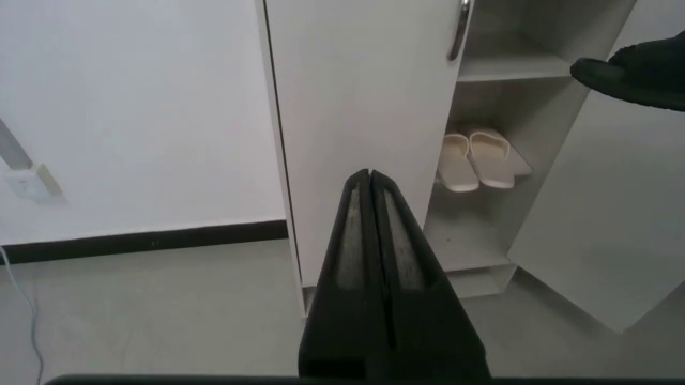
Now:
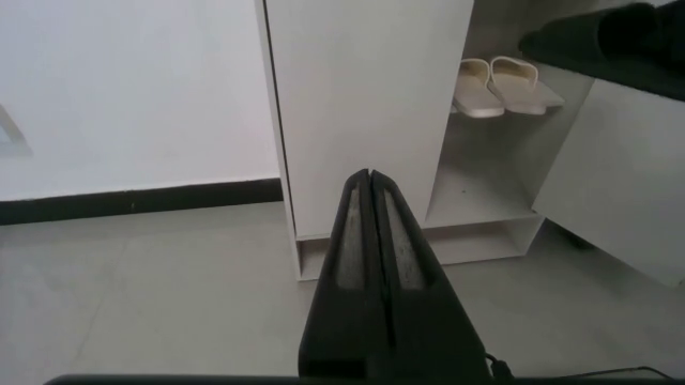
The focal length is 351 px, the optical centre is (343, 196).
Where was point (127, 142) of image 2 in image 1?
[152, 192]
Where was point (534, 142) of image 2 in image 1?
[509, 199]
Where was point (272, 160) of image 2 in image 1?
[279, 206]
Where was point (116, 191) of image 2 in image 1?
[140, 232]
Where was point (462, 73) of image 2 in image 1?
[446, 141]
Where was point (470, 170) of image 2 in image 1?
[455, 218]
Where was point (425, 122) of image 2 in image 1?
[411, 200]
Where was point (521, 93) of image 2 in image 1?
[495, 166]
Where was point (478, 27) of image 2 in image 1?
[462, 97]
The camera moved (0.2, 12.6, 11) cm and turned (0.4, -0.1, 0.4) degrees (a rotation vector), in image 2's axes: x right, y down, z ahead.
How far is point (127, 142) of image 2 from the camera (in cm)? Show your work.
Same point in image 1: (152, 192)
Lens distortion: small
Without the rotation = (152, 192) rotated by (-0.4, 0.1, -0.4) degrees = (153, 196)
Disparity in y = 196 - 142 = 54 px
Pixels from centre = 196 - 196 = 0 px
Depth = (focal length * move down - pixels from centre * move ahead) / disparity = (351 * 12.6 - 0 * 11) / 54 = (4422.6 - 0) / 54 = 4422.6 / 54 = 81.9 cm
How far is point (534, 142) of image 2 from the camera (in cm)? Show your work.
Same point in image 1: (509, 199)
Lens distortion: small
Without the rotation = (509, 199) rotated by (-0.4, 0.1, -0.4) degrees = (510, 200)
Disparity in y = 200 - 142 = 58 px
Pixels from centre = 200 - 196 = 4 px
Depth = (focal length * move down - pixels from centre * move ahead) / disparity = (351 * 12.6 - 4 * 11) / 58 = (4422.6 - 44) / 58 = 4378.6 / 58 = 75.5 cm
